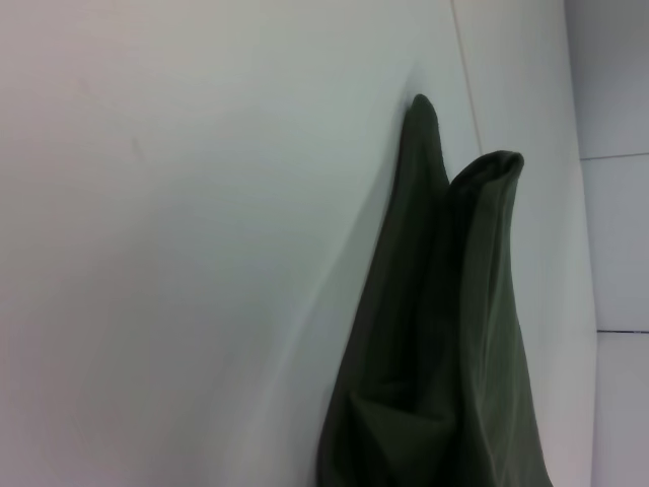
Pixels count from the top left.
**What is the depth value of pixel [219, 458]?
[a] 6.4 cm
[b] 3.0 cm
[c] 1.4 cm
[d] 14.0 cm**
d

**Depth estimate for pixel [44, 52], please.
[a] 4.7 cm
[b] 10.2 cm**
b

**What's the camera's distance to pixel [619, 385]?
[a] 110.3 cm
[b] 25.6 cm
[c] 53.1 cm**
a

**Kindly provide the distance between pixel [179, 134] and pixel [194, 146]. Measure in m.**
0.005 m

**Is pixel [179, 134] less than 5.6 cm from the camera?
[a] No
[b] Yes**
a

